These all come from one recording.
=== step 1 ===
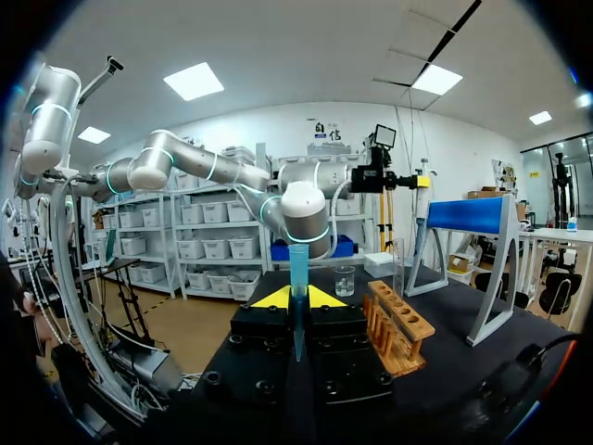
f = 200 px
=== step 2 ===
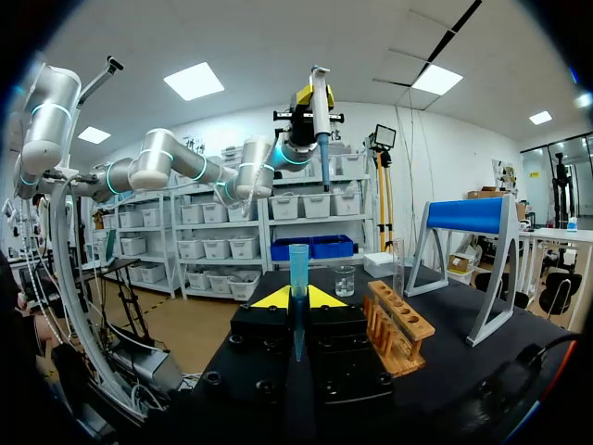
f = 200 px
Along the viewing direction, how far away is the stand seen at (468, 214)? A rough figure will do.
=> 0.3 m.
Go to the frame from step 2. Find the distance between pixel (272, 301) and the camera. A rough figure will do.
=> 0.1 m.
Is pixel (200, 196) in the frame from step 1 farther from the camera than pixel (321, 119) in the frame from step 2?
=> Yep.
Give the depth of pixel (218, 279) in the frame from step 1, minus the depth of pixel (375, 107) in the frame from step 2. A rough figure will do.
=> -0.5 m.
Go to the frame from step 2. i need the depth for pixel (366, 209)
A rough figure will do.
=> 2.3 m.
